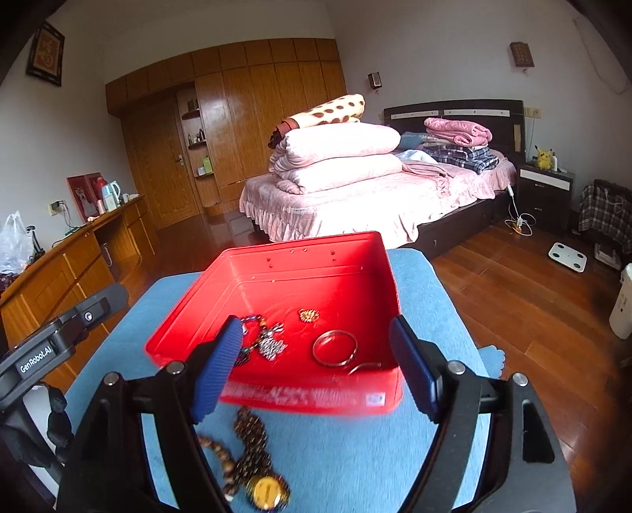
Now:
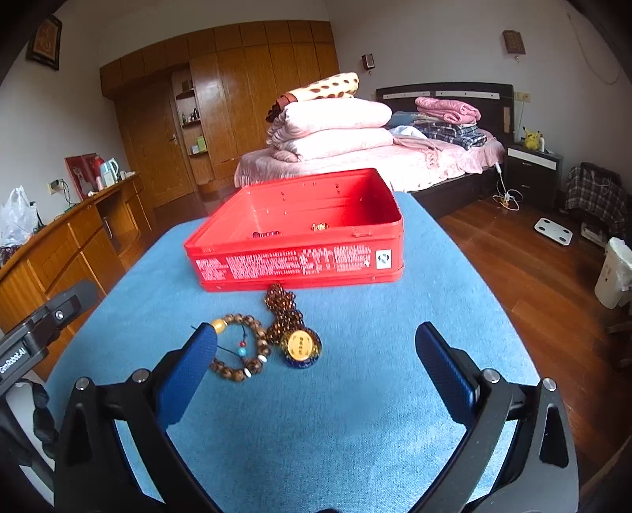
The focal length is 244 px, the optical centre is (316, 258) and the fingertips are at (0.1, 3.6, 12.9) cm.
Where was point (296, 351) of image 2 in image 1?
[262, 499]
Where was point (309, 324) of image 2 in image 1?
[280, 465]
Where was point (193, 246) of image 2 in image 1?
[155, 348]
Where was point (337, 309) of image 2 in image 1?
[313, 450]
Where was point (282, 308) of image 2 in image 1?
[250, 446]
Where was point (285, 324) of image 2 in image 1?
[253, 465]
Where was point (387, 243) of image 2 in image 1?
[378, 386]
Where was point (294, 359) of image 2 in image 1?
[259, 507]
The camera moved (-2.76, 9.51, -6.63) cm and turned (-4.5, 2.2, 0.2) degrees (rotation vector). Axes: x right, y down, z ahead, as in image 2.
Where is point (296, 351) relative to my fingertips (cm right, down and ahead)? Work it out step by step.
In image 1: (262, 499)
Lens distortion: too large to triangulate
Depth by eye ~ 18.6 cm
Right of the camera ~ -1.6 cm
Down from the camera ~ 7.5 cm
From the fingertips = (right, down, depth) - fingertips = (-1.6, 7.5, 18.6) - (0.1, 3.6, 12.9) = (-1.7, 3.9, 5.7) cm
Between the fingers? no
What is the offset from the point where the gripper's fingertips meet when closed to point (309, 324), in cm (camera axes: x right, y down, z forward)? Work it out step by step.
In image 1: (280, 465)
Lens distortion: too large to triangulate
Depth by eye ~ 22.2 cm
Right of the camera = (x - centre x) * depth / focal length = (309 - 316) * 22.2 / 244 = -0.6 cm
Down from the camera = (y - centre y) * depth / focal length = (324 - 258) * 22.2 / 244 = 6.0 cm
From the fingertips = (right, down, depth) - fingertips = (-0.6, 6.0, 22.2) - (0.1, 3.6, 12.9) = (-0.7, 2.4, 9.3) cm
Between the fingers? no
